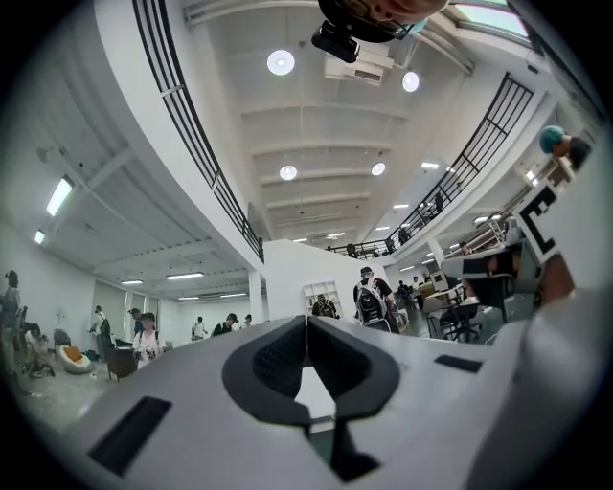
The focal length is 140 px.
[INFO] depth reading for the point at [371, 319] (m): 1.76
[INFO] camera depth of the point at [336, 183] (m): 6.93
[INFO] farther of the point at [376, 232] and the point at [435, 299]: point at [376, 232]
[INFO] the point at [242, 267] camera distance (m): 4.21
